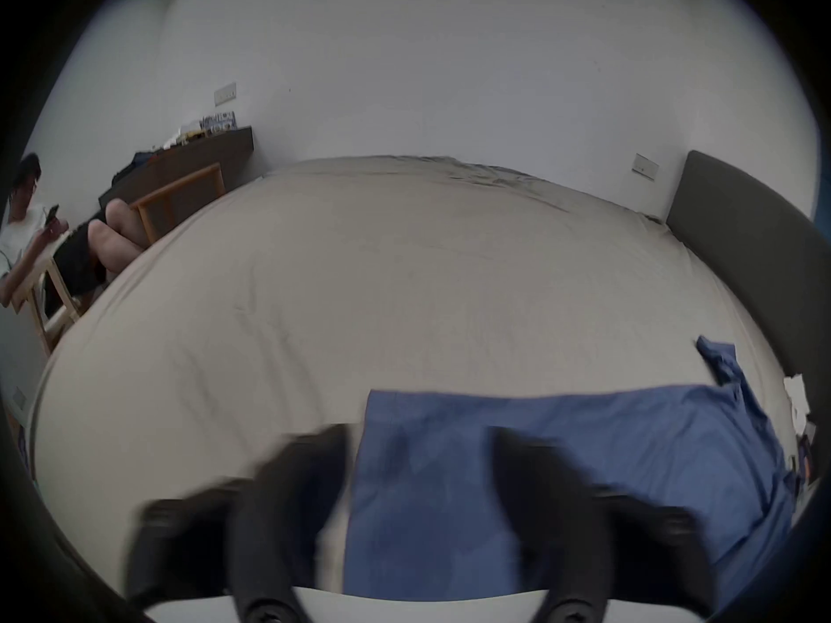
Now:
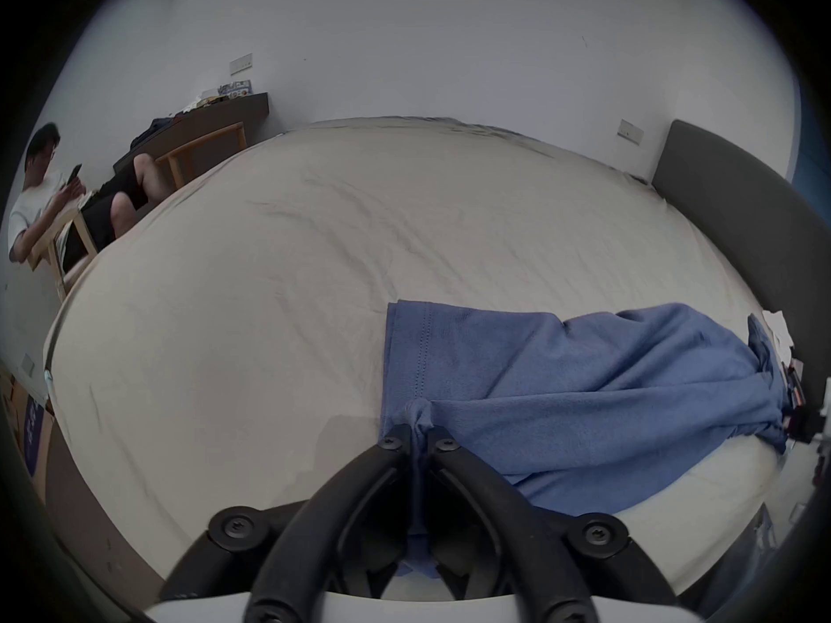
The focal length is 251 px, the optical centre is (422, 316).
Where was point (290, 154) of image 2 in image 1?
[245, 228]
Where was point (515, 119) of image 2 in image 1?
[522, 157]
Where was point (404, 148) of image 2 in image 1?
[384, 222]
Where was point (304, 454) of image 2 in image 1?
out of view
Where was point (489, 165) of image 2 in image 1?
[499, 255]
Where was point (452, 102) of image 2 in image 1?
[450, 138]
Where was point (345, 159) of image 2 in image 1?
[300, 252]
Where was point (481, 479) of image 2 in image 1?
on the gripper
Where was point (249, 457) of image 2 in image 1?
out of view
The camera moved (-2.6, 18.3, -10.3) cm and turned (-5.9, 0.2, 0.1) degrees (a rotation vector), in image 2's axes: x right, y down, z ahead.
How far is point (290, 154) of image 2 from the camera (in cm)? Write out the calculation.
Match in image 1: (245, 228)
Lens distortion: too large to triangulate
Estimated depth: about 47.7 cm
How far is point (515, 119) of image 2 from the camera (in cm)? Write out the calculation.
Match in image 1: (522, 157)
Lens distortion: too large to triangulate
Estimated depth: about 94.3 cm
